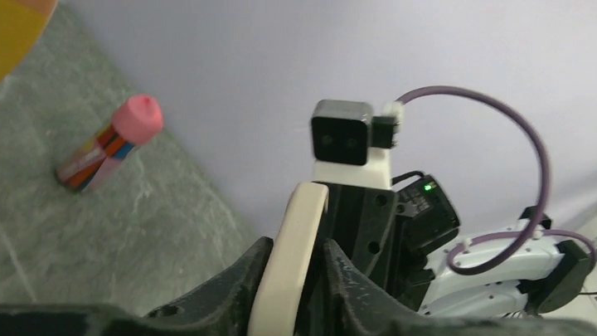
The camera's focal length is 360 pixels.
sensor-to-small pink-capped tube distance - 13.9 inches
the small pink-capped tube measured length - 5.3 inches
